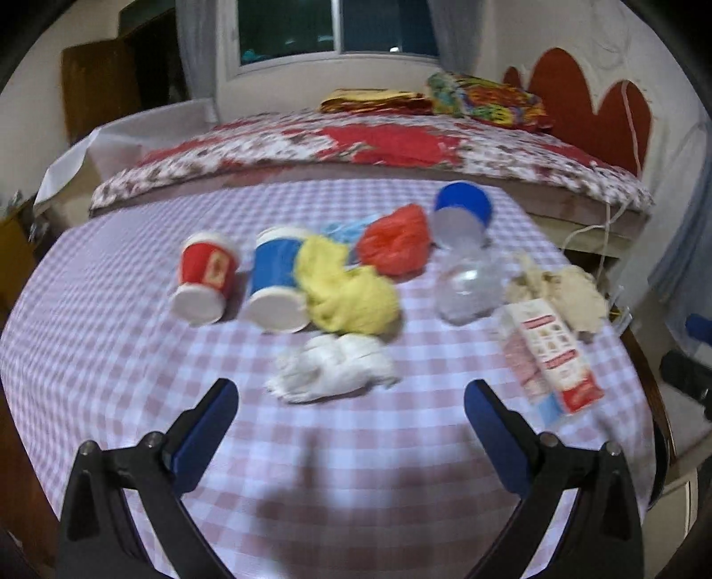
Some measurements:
Give the depth of the blue paper cup @ (277, 283) relative to the camera. Use cm. Round it.
=> ~21 cm
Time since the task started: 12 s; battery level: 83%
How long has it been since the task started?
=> It has been 12 s since the task started.
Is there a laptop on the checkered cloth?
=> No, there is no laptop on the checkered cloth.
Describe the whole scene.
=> A table with a purple and white checkered cloth stands in a bedroom, with cups, crumpled bags and packaging scattered on it. Behind it is a bed with a red and white floral cover, below a window with grey curtains. Two dark gripper fingers reach in from the bottom of the view.
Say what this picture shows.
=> A gripper with two dark fingers faces a checkered tablecloth holding paper cups, crumpled bags, a clear plastic bottle and a carton, with a bed behind it.
Would you say the red paper cup @ (203, 283) is behind the red crumpled bag @ (393, 245), depth-wise, from the camera's view? Write 1 for yes and 0 for no.
=> 0
